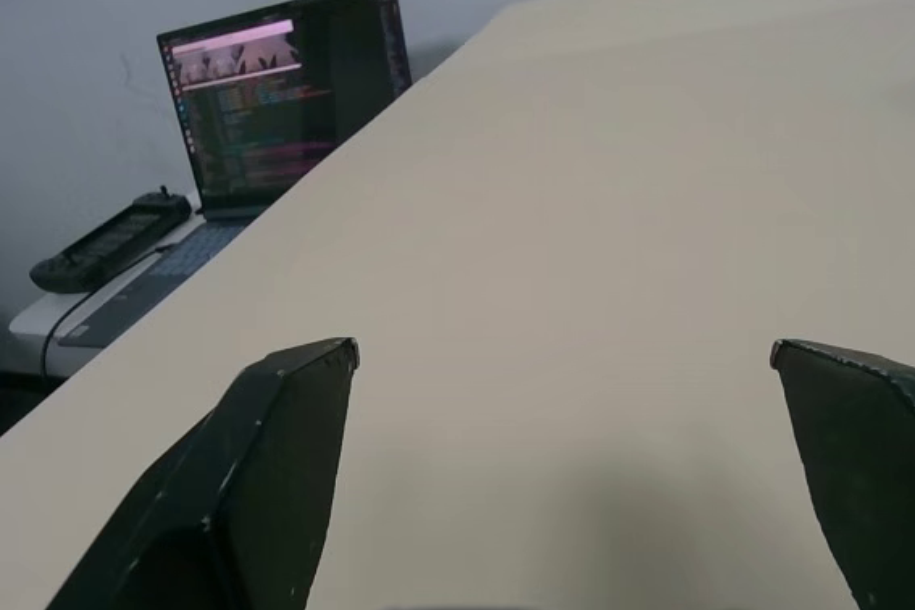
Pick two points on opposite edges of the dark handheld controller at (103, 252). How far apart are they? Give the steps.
Actual span ≈ 19.4 cm
Edges: (45, 291), (186, 197)
Apparent span = √((186 − 45)² + (291 − 197)²) = 169 px
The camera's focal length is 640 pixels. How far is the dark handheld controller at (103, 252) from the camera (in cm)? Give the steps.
Depth = focal length × actual span / apparent span = 640 × 19.4 / 169 = 73.5 cm
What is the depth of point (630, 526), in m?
0.11
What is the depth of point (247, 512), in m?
0.06
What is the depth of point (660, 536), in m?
0.11
